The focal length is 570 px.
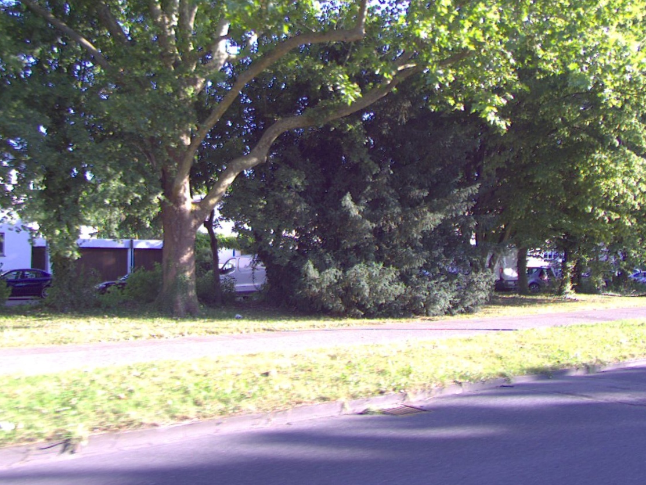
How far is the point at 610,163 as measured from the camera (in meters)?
18.2

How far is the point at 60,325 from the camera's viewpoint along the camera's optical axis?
1208 cm

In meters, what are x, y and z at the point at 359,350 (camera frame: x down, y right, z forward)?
(1.70, 0.58, 9.51)

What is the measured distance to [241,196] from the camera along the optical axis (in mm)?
16726

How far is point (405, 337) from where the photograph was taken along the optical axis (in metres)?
11.4

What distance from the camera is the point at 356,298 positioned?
1666cm

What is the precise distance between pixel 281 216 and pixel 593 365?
9.29 m

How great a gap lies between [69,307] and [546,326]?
12.1m

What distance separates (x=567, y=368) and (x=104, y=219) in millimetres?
9910

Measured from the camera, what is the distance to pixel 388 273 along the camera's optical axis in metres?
17.3

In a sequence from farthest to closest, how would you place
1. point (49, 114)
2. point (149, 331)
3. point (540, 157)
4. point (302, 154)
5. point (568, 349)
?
point (540, 157), point (302, 154), point (49, 114), point (149, 331), point (568, 349)

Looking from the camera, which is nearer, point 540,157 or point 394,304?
point 394,304

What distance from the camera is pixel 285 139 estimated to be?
19.6m

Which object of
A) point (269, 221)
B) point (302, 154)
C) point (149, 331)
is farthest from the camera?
point (302, 154)

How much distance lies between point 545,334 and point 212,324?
7021 mm

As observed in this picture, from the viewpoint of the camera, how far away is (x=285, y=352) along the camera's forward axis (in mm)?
8992

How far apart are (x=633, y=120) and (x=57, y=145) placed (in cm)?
2018

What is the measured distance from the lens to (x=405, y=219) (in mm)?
16763

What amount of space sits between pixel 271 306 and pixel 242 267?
553cm

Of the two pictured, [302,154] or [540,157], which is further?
[540,157]

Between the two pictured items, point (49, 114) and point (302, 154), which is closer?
point (49, 114)

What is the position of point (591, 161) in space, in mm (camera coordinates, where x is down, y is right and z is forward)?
(-2521, 8572, 20038)

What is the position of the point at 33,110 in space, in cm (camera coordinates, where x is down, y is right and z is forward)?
(-270, -612, 1142)
